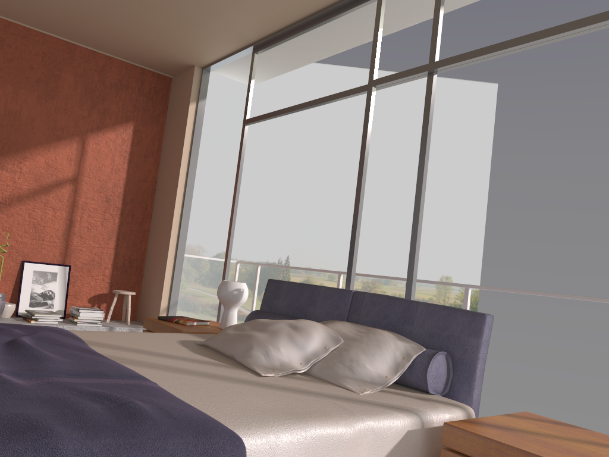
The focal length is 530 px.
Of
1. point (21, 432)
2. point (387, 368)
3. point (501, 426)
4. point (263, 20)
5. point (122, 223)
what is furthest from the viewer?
point (122, 223)

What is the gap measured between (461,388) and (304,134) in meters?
21.3

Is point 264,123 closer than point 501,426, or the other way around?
point 501,426

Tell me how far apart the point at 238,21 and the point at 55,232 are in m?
2.85

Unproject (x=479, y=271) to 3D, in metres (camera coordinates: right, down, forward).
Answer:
(7.43, 1.81, 22.44)

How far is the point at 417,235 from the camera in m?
3.24

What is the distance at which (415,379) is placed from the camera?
7.46ft

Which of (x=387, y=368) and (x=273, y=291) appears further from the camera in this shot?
(x=273, y=291)

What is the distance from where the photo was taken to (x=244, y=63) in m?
5.62

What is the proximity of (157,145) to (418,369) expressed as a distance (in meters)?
4.74

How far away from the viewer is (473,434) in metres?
1.72

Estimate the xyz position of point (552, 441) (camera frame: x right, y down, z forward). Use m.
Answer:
(0.81, 0.70, 1.73)

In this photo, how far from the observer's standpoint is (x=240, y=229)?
2266 centimetres

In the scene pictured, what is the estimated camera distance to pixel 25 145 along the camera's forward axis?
17.3 feet

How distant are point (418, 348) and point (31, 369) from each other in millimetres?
1523

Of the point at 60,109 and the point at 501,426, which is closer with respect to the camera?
the point at 501,426

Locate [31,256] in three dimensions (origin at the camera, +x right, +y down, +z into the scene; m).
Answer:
(-2.76, 0.28, 5.33)

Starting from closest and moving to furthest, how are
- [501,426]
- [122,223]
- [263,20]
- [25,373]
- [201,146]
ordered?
[25,373] < [501,426] < [263,20] < [122,223] < [201,146]

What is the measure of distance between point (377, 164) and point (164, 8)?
18.8m

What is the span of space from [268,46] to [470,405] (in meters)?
3.79

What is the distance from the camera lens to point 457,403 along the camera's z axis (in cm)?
214

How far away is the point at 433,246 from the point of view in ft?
74.0

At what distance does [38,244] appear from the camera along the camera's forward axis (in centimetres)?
537
